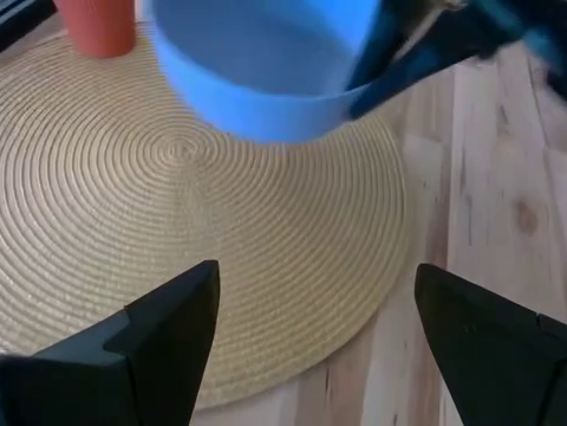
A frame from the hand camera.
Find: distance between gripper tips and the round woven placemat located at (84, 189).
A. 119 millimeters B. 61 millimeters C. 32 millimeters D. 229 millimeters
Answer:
D
